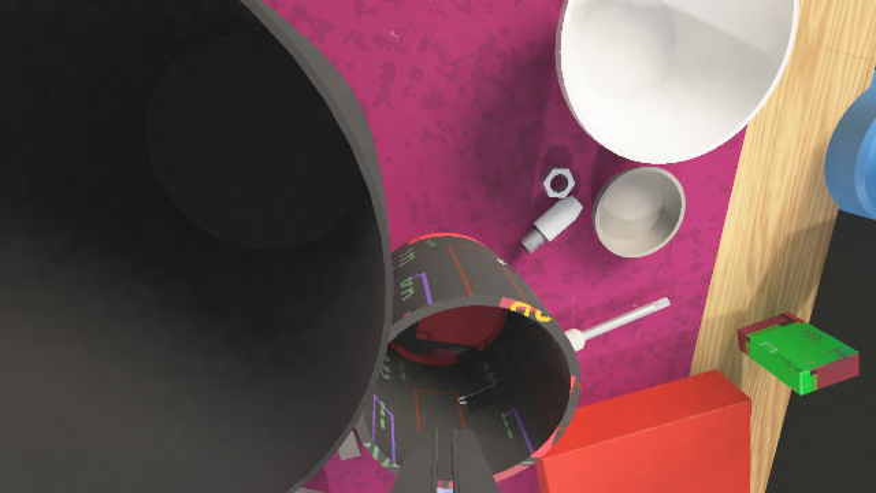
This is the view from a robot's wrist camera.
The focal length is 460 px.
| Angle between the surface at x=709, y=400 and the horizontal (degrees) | 90 |
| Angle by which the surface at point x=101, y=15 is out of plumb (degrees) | 3 |
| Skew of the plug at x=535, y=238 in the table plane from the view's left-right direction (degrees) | 42 |
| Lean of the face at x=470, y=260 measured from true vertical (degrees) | 2 |
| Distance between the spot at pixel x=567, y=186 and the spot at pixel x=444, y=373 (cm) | 13.2 |
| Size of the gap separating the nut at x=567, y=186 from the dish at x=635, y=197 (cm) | 1.5 |
